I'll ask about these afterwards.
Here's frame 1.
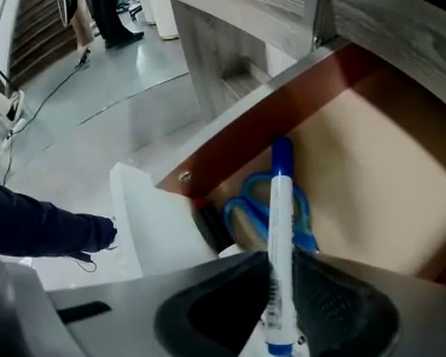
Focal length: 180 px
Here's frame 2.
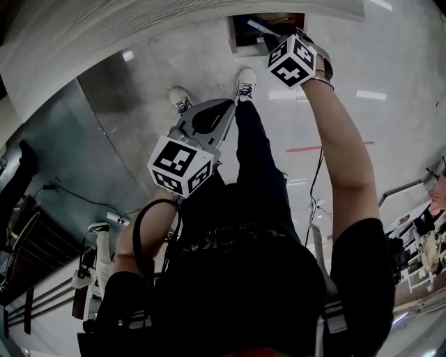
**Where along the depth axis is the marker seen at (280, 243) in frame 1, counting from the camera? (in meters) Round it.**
0.10

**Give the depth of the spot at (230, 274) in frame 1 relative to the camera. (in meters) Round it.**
0.08

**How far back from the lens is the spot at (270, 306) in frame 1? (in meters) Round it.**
0.10

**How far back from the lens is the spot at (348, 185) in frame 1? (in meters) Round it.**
0.11

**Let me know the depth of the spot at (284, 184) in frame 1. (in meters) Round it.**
0.11

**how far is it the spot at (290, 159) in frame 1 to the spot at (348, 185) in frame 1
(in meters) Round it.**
0.05

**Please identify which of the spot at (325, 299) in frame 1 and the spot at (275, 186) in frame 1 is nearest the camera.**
spot at (325, 299) in frame 1

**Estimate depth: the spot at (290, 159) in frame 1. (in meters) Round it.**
0.11

